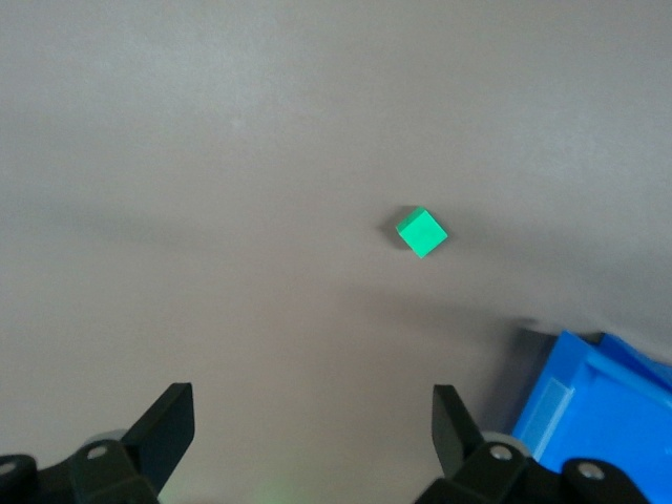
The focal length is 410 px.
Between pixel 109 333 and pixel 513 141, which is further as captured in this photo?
pixel 109 333

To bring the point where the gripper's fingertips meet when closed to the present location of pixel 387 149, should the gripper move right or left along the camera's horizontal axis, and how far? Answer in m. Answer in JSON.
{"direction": "right", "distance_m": 0.058}

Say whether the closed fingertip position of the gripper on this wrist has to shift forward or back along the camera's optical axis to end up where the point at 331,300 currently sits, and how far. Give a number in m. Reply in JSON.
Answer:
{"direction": "forward", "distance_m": 0.275}

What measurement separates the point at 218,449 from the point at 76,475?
0.442 metres

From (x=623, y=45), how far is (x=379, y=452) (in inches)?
19.29

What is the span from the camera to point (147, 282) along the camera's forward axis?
0.441 metres

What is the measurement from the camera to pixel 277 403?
472mm

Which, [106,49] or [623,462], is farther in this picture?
[623,462]

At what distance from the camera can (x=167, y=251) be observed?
1.417 ft

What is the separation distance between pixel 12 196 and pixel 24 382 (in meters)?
0.222

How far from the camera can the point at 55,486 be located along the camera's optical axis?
0.100m

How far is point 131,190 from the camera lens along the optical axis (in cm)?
41.7

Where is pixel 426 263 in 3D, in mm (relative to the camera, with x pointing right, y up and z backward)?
(92, -7, -425)

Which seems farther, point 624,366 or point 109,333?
point 109,333

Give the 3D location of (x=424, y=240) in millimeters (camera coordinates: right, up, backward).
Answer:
(83, 15, -394)

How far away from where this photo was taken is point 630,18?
36.7cm

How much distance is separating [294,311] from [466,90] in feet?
0.923

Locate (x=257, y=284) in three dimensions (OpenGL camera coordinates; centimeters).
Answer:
(-8.7, -3.0, -43.7)

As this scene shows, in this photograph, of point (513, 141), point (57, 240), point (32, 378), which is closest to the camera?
point (513, 141)

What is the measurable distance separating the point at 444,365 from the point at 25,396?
0.496m

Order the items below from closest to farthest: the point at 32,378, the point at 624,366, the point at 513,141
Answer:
the point at 624,366 < the point at 513,141 < the point at 32,378

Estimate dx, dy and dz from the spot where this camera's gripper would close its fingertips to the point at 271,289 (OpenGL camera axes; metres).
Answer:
(-0.062, 0.027, -0.274)

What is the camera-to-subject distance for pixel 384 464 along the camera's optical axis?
48.7 cm

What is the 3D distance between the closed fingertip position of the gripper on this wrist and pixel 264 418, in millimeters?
347

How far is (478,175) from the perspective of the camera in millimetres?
402

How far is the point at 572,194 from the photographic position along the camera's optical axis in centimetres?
40.4

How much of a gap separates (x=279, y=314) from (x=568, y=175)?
0.328 metres
